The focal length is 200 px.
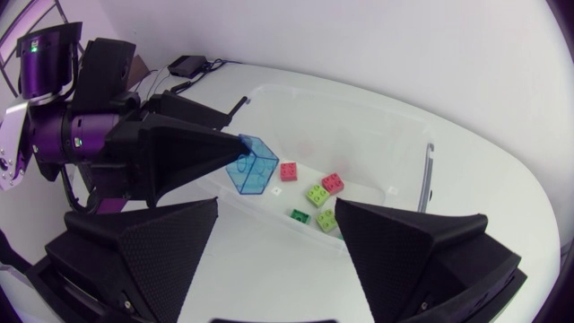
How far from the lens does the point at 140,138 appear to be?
0.092 meters

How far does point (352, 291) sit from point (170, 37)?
4.433 ft

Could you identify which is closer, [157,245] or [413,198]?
[157,245]

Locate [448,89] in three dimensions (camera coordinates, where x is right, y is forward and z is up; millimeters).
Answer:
(419, 356, 153)

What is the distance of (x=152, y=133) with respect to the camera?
9.7 centimetres

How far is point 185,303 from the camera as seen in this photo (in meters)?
0.290

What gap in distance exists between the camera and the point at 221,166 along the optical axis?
139 millimetres

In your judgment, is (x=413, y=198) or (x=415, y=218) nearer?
(x=415, y=218)

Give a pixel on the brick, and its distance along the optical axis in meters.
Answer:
[252, 166], 0.139 meters

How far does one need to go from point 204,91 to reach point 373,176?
2.141ft

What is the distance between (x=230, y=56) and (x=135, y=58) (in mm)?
1498

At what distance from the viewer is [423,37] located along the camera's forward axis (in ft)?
1.026

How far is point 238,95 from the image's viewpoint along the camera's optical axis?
64.2cm

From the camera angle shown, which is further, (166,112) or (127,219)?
(166,112)

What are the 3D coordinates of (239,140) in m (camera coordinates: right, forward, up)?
(-0.027, 0.139, 0.007)

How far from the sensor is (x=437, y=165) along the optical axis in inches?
13.52

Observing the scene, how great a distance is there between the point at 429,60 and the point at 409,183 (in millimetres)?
317

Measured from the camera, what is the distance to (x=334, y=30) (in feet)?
1.490
